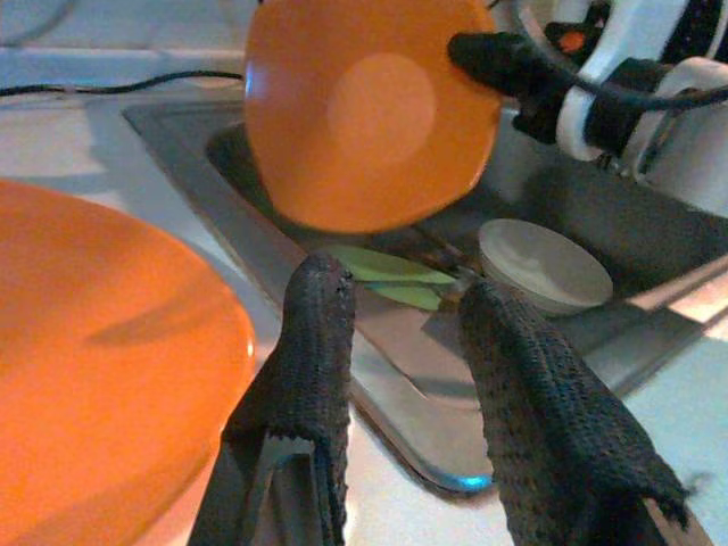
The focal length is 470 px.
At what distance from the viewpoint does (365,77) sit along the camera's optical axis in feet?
0.988

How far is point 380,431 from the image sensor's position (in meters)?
0.158

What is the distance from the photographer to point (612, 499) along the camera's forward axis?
0.054 meters

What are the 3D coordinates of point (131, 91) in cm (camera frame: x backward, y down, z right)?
(-40.9, -16.8, -20.9)

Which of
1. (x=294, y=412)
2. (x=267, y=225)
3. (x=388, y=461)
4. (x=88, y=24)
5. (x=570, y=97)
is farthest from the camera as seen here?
(x=88, y=24)

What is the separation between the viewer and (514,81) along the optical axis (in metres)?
0.232

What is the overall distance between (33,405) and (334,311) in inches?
4.76

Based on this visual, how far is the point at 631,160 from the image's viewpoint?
0.679 feet

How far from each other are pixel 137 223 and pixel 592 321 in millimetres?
224

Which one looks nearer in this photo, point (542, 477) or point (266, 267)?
point (542, 477)

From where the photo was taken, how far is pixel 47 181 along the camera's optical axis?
27.5 cm

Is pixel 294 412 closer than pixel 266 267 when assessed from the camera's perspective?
Yes

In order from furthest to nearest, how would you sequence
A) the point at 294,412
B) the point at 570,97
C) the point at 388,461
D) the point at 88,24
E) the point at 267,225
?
the point at 88,24
the point at 267,225
the point at 570,97
the point at 388,461
the point at 294,412

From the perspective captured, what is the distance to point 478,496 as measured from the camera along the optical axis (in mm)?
147

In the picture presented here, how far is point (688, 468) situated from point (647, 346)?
5.8cm

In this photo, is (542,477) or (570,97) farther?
(570,97)

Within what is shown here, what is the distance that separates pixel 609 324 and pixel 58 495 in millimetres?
226

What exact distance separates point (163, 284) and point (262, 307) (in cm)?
4.3

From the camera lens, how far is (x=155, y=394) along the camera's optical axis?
0.502 feet

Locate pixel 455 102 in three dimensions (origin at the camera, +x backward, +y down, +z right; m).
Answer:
(-0.273, -0.105, 0.054)

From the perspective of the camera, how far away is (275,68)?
0.319m

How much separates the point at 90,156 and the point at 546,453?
0.340 m

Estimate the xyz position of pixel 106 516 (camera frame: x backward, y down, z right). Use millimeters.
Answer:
(-119, 61, -67)
